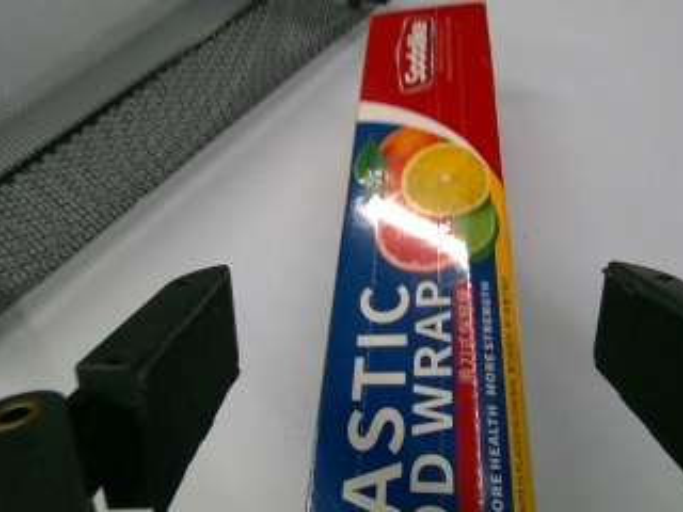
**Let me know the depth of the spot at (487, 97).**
167mm.

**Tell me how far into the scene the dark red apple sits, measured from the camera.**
Not found.

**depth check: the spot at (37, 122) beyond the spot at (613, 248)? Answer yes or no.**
Yes.

